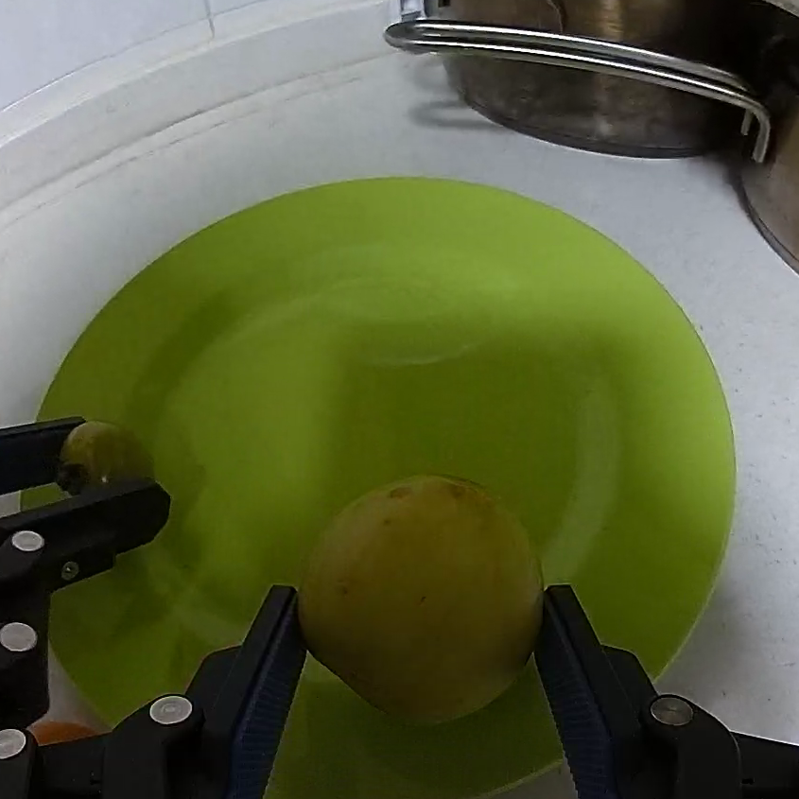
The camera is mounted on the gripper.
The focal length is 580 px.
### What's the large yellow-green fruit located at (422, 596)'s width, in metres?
0.047 m.

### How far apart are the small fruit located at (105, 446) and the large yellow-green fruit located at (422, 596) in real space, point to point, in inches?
3.8 in.

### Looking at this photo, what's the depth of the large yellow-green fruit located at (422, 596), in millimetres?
98 mm.

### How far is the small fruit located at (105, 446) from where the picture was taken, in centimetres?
14.0 cm.

